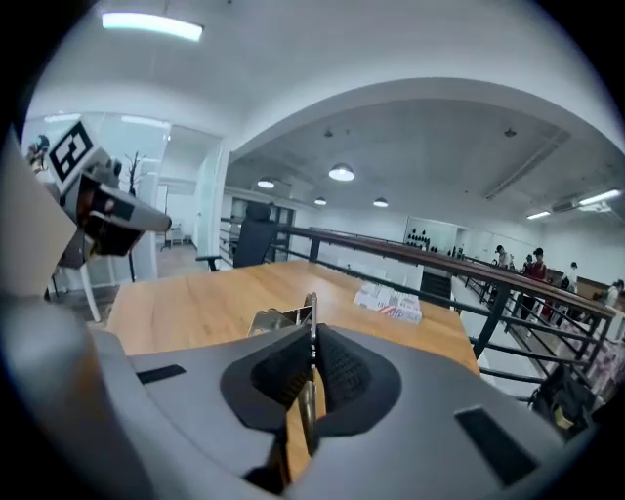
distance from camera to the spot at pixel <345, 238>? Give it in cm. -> 104.9
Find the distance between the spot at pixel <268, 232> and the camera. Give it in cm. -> 125.3
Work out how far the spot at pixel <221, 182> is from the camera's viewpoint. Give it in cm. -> 226.7
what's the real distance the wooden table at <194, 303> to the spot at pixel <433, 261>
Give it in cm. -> 108.3
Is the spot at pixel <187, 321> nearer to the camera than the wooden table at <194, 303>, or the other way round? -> spot at pixel <187, 321>
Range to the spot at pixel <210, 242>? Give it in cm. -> 243.9
